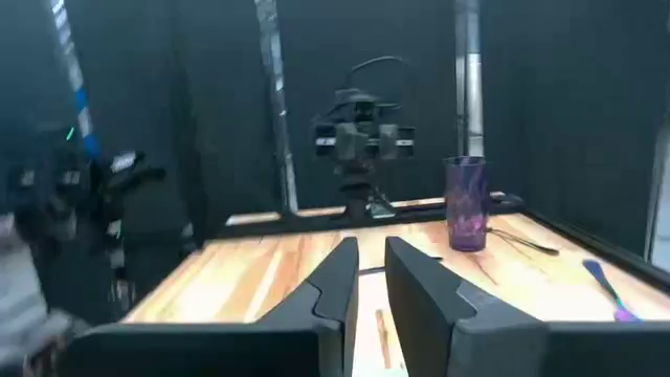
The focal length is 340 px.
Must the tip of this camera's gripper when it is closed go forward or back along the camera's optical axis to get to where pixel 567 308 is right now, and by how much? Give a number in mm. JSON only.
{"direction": "forward", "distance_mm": 297}

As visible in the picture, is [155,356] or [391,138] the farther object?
[391,138]

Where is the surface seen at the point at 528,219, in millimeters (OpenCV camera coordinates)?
(395, 60, 696)

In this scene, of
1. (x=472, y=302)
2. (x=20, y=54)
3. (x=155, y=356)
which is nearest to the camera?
(x=155, y=356)

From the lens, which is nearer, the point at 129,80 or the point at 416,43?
the point at 129,80

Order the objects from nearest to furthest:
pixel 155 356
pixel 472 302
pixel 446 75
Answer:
pixel 155 356, pixel 472 302, pixel 446 75

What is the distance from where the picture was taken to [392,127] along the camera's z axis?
60.0 centimetres

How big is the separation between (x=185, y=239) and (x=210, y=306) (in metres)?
0.310

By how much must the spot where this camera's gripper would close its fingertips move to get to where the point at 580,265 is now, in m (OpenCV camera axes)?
(0.349, 0.093, 0.386)

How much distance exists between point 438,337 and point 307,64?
0.867m

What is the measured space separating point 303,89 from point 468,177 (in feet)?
1.615

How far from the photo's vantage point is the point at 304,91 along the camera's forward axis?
868mm

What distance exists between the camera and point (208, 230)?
0.815 m

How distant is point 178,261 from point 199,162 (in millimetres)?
227

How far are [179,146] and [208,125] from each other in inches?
5.55

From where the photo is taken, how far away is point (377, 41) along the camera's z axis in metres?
0.848

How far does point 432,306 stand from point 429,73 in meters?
0.892

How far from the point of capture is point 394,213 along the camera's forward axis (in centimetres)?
79.9

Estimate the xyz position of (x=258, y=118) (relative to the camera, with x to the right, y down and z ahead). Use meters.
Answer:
(-0.202, -0.183, 0.870)

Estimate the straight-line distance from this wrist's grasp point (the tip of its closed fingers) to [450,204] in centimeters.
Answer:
51.3

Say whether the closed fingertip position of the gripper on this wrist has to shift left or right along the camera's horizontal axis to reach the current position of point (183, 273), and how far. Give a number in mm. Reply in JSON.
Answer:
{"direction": "left", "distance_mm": 307}

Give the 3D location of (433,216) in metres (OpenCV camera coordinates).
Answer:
(0.222, 0.060, 0.777)

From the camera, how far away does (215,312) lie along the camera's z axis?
0.502m

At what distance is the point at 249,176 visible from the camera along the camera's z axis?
0.898 m

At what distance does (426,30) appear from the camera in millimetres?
843

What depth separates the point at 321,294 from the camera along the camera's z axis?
67 millimetres

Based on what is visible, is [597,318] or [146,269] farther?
[146,269]
